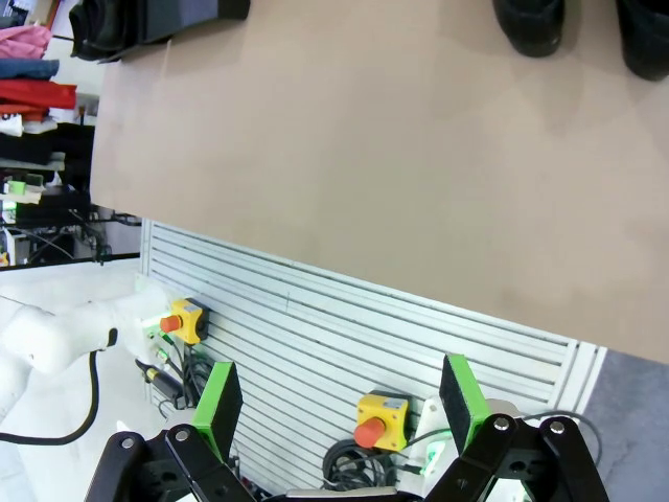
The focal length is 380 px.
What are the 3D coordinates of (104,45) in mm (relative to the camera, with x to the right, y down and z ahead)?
(-441, -407, 547)

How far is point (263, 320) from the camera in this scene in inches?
28.79

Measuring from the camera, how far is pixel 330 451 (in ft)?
2.107

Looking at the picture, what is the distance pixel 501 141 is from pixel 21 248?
3.501 metres

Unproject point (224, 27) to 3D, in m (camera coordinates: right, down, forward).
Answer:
(-0.186, -0.388, 0.538)

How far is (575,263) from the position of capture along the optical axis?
12.76 inches

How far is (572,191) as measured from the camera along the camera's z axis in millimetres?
318

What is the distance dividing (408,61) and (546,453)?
1.367ft

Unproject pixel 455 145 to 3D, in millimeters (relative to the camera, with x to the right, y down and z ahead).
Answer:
(128, -119, 377)

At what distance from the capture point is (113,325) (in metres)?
0.750

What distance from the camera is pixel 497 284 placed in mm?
370

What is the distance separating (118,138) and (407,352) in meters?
0.754

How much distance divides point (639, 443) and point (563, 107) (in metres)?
1.335

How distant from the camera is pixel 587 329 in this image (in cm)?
32.1

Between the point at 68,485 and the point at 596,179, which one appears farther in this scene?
the point at 68,485

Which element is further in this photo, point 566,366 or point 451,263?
point 566,366

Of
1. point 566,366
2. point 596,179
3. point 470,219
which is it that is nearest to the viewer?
point 596,179

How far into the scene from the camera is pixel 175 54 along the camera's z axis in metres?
0.612

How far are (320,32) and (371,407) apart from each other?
0.547m

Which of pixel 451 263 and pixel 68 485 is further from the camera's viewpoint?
pixel 68 485

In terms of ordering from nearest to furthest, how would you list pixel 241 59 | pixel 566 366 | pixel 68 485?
pixel 566 366 < pixel 241 59 < pixel 68 485

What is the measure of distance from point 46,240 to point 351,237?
3299 mm

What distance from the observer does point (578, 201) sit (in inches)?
12.45
